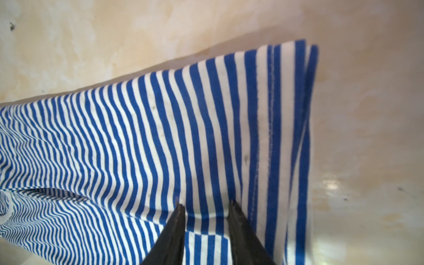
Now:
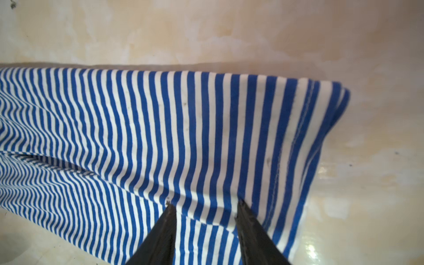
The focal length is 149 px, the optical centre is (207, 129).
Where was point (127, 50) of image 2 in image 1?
[109, 69]
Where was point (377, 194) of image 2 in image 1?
[380, 235]
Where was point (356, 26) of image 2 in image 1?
[341, 45]
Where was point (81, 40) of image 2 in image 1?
[69, 59]
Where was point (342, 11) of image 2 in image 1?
[325, 29]
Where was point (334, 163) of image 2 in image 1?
[326, 196]
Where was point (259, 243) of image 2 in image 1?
on the gripper
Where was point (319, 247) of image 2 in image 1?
out of view
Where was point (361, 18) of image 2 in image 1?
[347, 36]
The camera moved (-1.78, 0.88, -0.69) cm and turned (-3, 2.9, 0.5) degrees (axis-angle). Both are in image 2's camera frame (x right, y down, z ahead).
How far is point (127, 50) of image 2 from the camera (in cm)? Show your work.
Same point in image 1: (109, 69)
Lens distortion: small, but non-square pixels can throw off triangulation
Depth ≈ 10.9 cm
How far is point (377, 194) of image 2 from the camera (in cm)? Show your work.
Same point in image 1: (380, 235)
Lens distortion: small, but non-square pixels can throw off triangulation
Depth ≈ 8.7 cm
